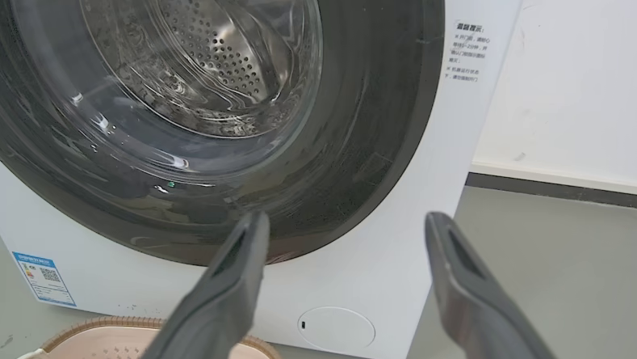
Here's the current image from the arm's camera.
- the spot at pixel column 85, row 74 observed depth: 44.4 centimetres
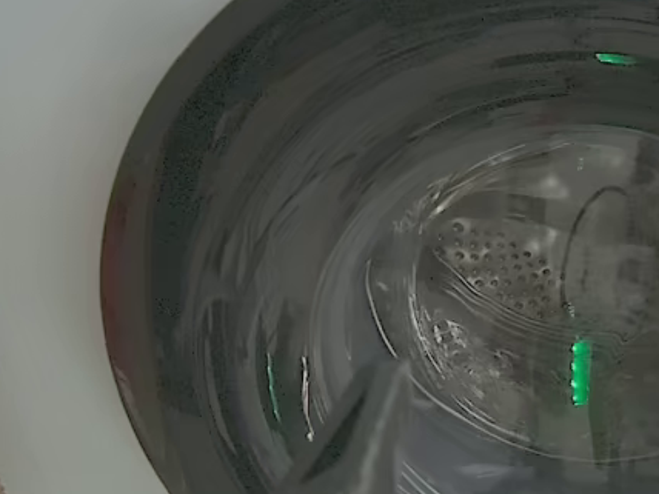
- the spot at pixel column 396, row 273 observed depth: 44.9 centimetres
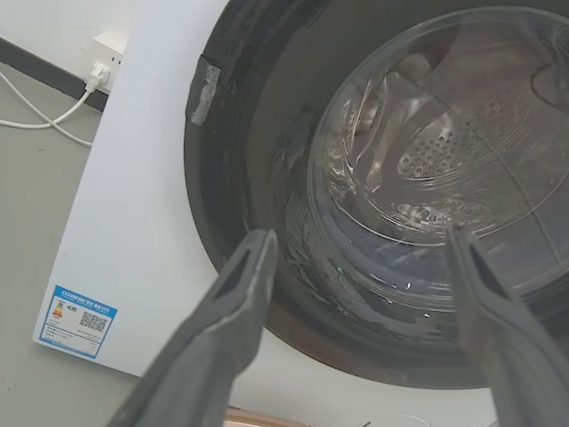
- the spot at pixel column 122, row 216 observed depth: 46.1 centimetres
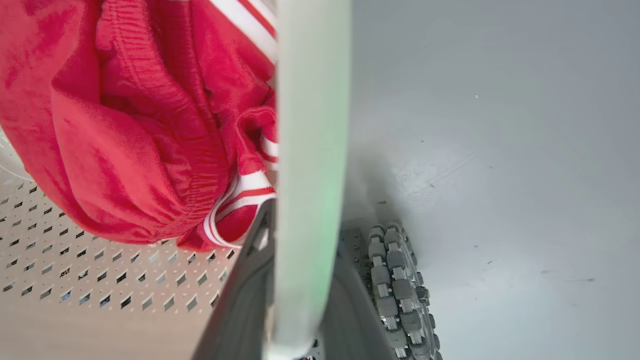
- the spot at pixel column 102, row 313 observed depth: 15.0 centimetres
